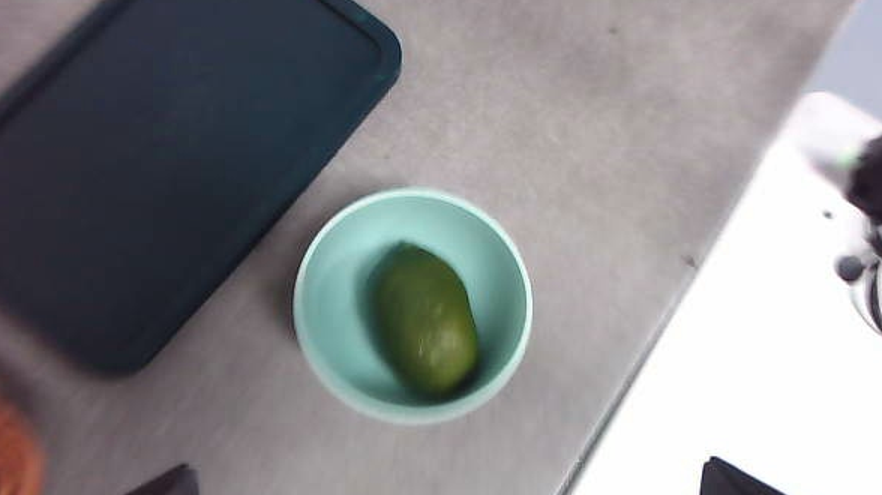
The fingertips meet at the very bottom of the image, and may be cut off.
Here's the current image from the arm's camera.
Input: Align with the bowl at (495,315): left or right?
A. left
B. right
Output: B. right
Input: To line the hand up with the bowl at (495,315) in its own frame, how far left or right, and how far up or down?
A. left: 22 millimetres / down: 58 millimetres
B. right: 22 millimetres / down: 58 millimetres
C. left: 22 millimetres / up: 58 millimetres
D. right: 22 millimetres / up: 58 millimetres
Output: B. right: 22 millimetres / down: 58 millimetres
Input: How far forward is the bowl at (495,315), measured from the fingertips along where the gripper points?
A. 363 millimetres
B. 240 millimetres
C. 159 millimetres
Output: B. 240 millimetres
